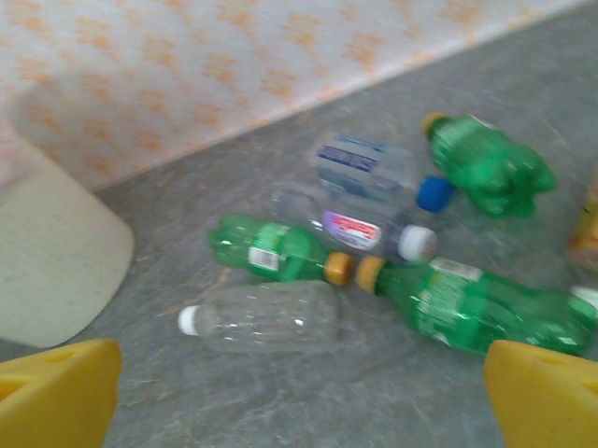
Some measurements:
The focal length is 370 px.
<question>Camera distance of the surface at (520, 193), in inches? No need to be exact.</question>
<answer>11 in, roughly.</answer>
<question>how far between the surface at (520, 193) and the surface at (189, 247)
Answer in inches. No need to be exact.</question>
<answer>approx 16 in</answer>
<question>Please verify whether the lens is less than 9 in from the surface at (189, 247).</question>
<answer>No.</answer>
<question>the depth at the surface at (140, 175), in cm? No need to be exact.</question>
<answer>It's 70 cm away.</answer>
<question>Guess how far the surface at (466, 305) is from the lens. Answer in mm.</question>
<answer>Maybe 240 mm.</answer>
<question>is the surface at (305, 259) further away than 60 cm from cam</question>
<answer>No.</answer>
